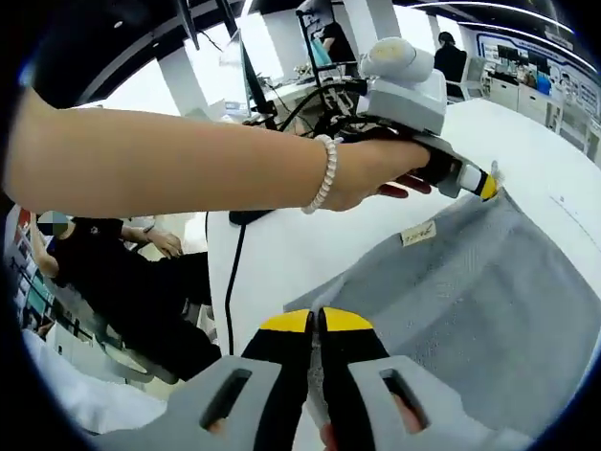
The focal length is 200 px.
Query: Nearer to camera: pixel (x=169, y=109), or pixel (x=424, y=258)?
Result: pixel (x=424, y=258)
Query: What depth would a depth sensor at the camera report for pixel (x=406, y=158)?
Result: 13.4 cm
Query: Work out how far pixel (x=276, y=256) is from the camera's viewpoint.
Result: 27.1 cm
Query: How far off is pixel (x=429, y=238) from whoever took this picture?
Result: 20.9 cm
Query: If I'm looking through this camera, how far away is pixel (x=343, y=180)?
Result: 13.3 cm
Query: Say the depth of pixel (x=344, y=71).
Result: 161.8 cm
